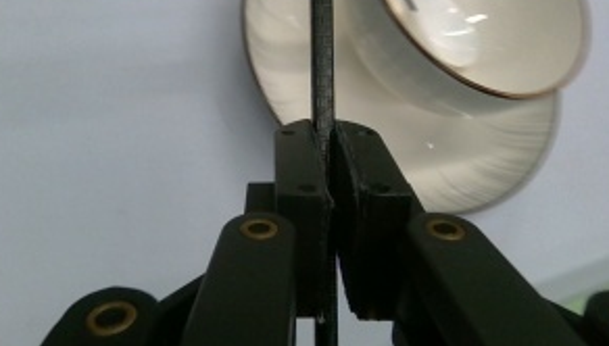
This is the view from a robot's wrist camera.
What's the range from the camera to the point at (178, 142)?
Roughly 21.3 centimetres.
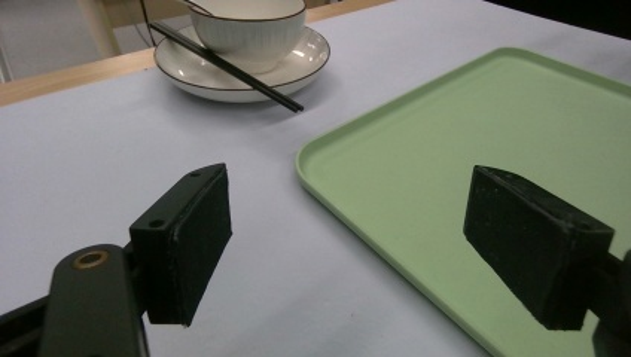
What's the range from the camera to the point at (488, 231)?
Roughly 8.9 centimetres.
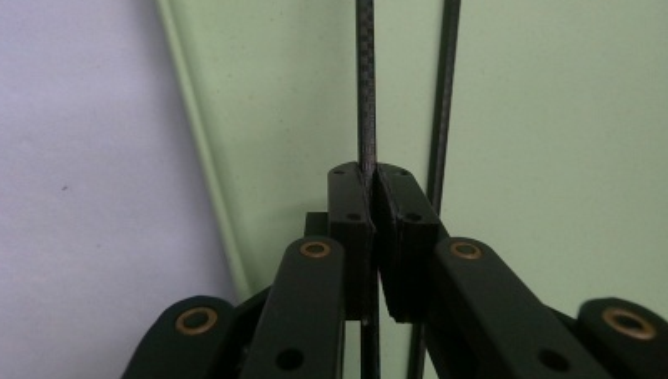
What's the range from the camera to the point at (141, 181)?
Roughly 10.7 centimetres.
